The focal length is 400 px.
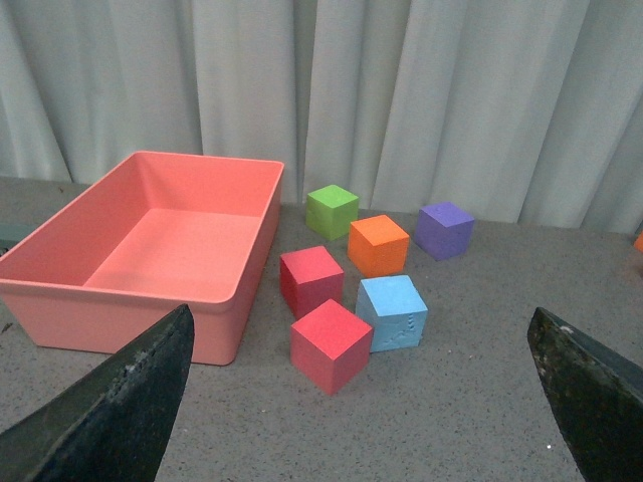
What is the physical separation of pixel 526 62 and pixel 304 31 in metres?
0.324

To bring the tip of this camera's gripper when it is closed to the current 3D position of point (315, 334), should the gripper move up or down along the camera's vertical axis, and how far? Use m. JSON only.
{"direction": "down", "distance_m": 0.065}

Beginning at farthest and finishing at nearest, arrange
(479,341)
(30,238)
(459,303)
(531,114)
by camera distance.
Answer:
(531,114)
(459,303)
(479,341)
(30,238)

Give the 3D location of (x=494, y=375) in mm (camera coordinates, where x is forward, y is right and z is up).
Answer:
(435, 190, -140)

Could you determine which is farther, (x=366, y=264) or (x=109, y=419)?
(x=366, y=264)

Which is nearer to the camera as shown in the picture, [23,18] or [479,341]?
[479,341]

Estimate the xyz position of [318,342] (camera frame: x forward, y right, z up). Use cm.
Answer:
(38.4, -0.2, -9.2)

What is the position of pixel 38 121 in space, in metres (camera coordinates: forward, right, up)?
(0.703, -0.499, 0.223)

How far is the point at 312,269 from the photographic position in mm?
475

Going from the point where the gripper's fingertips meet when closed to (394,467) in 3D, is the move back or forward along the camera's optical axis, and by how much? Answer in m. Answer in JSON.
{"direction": "forward", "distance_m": 0.245}

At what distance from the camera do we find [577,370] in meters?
0.082

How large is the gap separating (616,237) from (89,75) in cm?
95.8

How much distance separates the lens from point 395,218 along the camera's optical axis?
0.709 m

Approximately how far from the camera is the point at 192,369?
419mm

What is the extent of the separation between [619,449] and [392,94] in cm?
61.9

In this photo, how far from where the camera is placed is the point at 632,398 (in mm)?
70

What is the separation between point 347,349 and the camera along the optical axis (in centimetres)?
38.1

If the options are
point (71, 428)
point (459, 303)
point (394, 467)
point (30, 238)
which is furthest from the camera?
point (459, 303)

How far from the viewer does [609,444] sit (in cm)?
7.5

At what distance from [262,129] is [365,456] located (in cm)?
51.5

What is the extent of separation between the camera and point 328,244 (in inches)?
24.92

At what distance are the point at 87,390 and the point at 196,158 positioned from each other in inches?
23.88

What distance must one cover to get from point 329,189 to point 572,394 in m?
0.588

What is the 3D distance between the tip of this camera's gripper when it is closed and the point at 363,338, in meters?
0.306

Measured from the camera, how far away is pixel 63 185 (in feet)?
2.511

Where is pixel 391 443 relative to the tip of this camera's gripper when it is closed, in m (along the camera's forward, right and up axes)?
(0.263, 0.056, -0.158)
